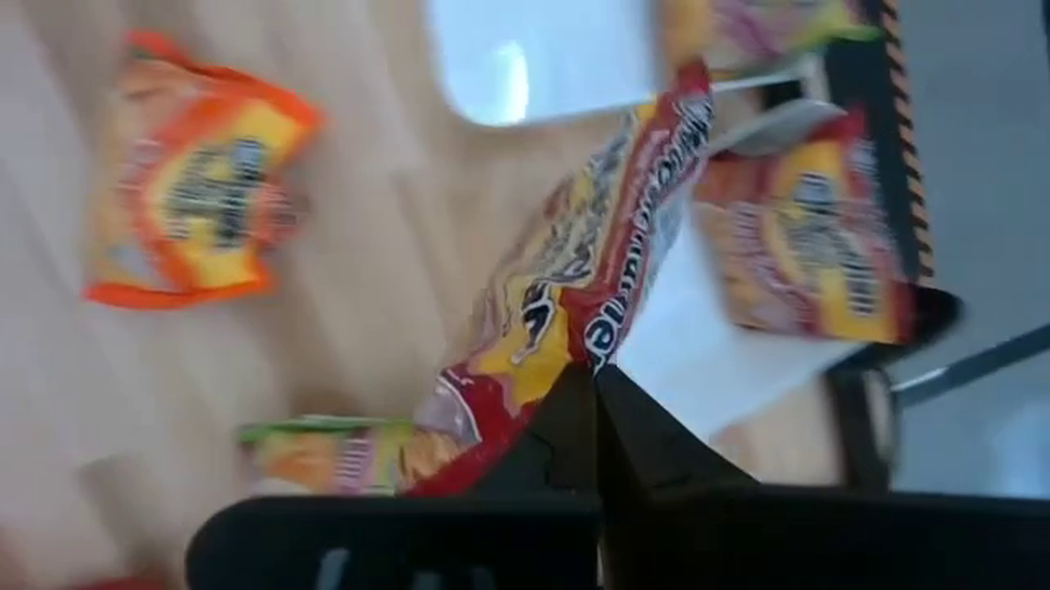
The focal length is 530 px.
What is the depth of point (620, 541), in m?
0.074
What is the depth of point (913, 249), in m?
1.282
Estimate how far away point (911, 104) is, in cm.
123.5
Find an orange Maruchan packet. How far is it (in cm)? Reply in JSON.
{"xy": [205, 130], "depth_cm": 26.8}
